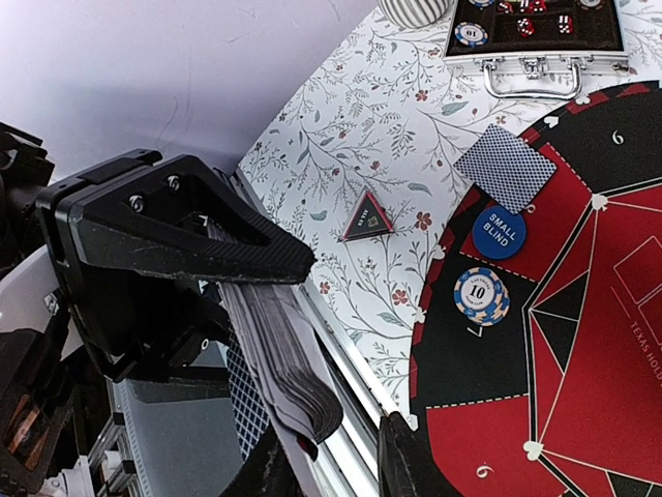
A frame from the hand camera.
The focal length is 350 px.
- To tap the chip located at (483,296) on the edge nearest to the gripper, which edge should the gripper aim for, right or left as seen by the camera?
= left
- In a sideways sweep starting at the far right edge of the camera view, does the gripper line up with the small blind button located at (499,233) after or before its current spot?
= before
